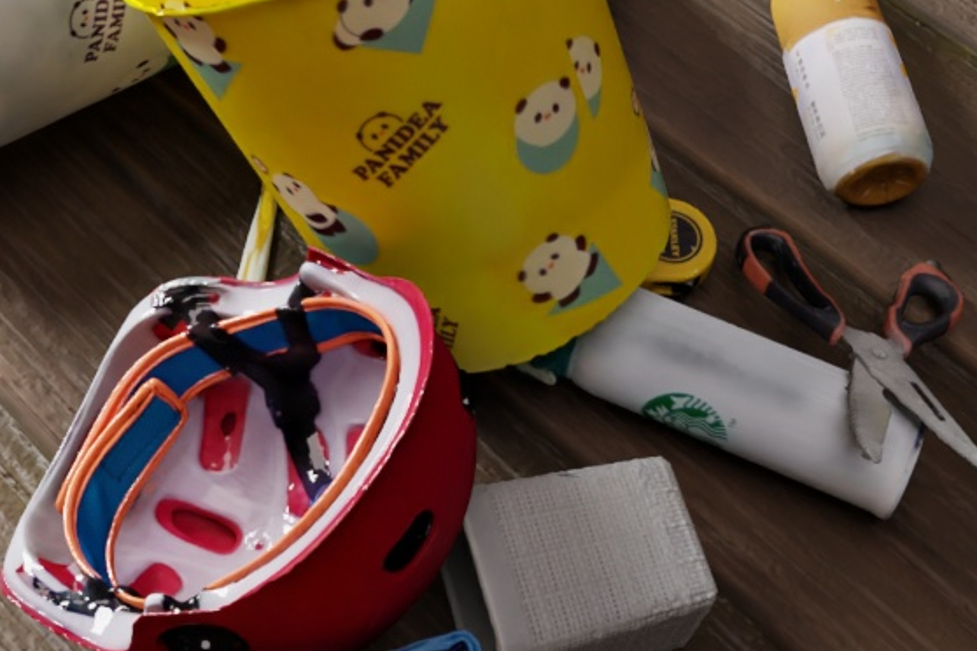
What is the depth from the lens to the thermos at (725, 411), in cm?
87.1
